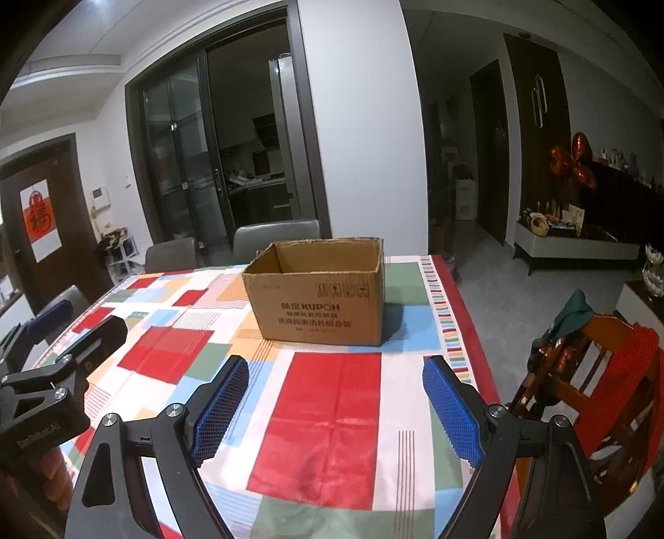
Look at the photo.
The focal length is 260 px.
How far apart are the spot at pixel (474, 160) and the spot at pixel (423, 474) in real space, point to point?
(a) 1.12 m
(b) 3.83 m
(c) 2.07 m
(d) 0.61 m
b
How far apart are the spot at pixel (155, 120) and the spot at pixel (462, 176) in real space, point to point?
(a) 3.64 m
(b) 7.46 m
a
How far apart are the spot at pixel (274, 419) and the spot at pixel (360, 498) in real space, point to point?
(a) 0.17 m
(b) 0.11 m
a
Give the depth of the spot at pixel (360, 498) relative to the camera.
(a) 0.22 m
(b) 0.08 m
(c) 0.05 m
(d) 0.13 m
a
How far off is the spot at pixel (155, 120) from whoever took this picture?
(a) 0.89 m
(b) 1.34 m
b
Which is farther away in this picture, the spot at pixel (274, 419) or the spot at pixel (423, 474)?
(a) the spot at pixel (274, 419)
(b) the spot at pixel (423, 474)
a
Tell me which of the spot at pixel (269, 157) and the spot at pixel (462, 176) sits nearer to the lens.
(a) the spot at pixel (269, 157)
(b) the spot at pixel (462, 176)
b
I want to know how far the spot at pixel (474, 160) is from the camera.
(a) 2.92 m
(b) 1.52 m
(c) 0.80 m
(d) 0.42 m
a
